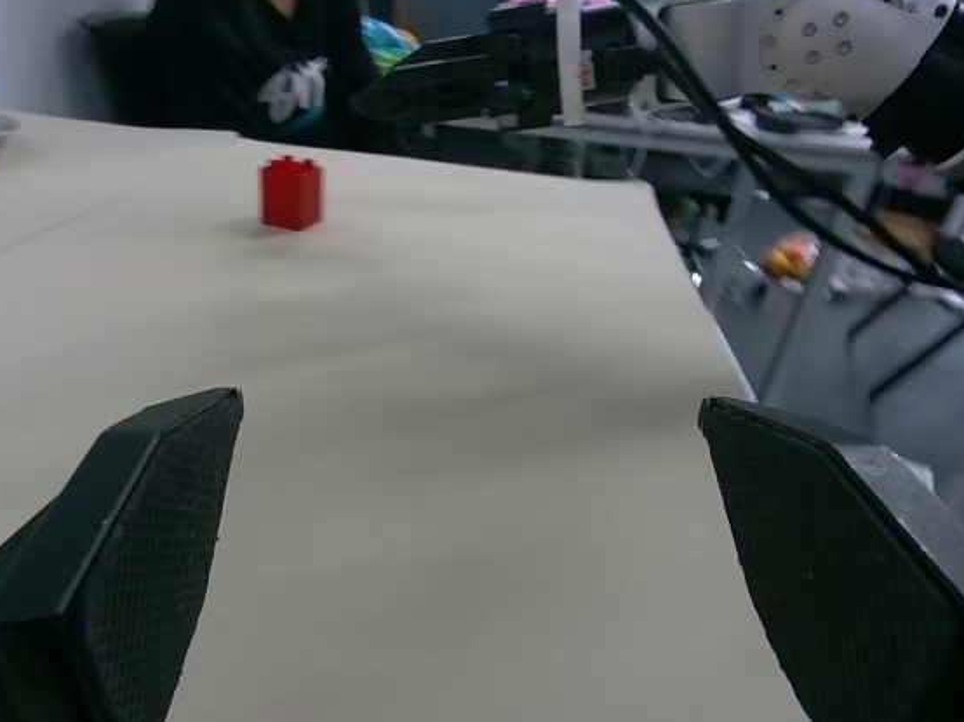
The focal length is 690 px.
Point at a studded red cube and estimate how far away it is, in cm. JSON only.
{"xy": [291, 180], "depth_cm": 45.4}
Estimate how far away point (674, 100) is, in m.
0.306
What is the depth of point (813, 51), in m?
0.287
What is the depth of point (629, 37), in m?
0.291
